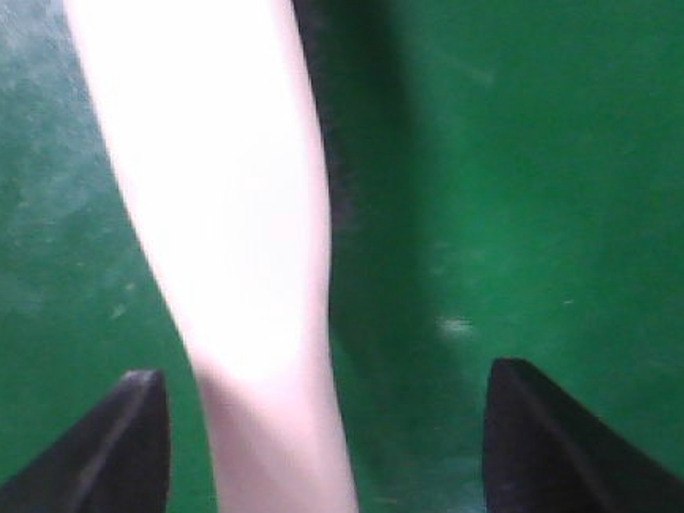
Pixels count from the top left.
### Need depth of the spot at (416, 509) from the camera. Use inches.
8.1

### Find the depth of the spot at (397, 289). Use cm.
19.8

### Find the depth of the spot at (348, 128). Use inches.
7.6

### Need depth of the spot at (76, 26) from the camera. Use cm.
14.0

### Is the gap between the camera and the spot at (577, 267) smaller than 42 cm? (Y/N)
Y

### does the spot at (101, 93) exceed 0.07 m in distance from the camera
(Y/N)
Y

